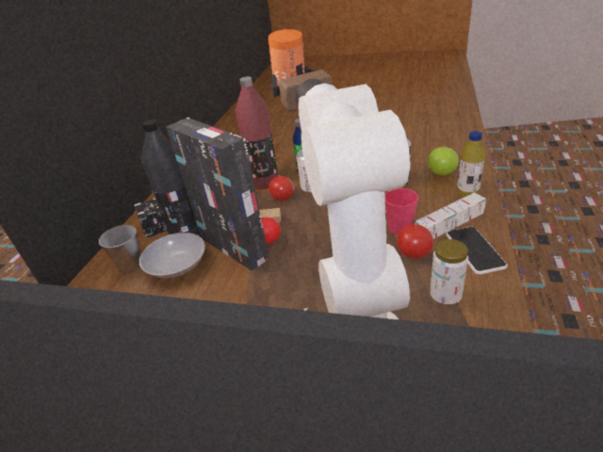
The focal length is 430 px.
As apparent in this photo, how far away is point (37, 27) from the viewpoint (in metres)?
0.895

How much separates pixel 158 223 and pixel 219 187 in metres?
0.322

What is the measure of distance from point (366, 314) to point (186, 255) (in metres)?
0.543

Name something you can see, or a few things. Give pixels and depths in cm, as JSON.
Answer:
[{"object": "bottle", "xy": [471, 165], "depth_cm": 106.3}, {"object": "cup", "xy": [123, 252], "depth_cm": 97.5}]

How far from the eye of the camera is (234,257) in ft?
3.310

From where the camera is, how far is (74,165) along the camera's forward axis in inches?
39.86

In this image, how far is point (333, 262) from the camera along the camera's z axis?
667 millimetres

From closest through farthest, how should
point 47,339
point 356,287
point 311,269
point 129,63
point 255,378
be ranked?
point 255,378 → point 47,339 → point 356,287 → point 311,269 → point 129,63

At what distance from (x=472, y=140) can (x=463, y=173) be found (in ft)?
0.293

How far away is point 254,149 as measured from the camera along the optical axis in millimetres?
1186

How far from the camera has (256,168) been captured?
1.221 m

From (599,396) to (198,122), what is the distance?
0.839 m

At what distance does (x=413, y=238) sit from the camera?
908 mm

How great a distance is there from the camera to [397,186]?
1.893 ft

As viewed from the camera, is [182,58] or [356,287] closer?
[356,287]

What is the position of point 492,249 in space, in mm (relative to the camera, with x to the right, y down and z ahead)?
(416, 50, 936)

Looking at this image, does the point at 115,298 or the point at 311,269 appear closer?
the point at 115,298

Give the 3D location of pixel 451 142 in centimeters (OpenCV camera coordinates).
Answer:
(47.9, -26.6, 136.7)
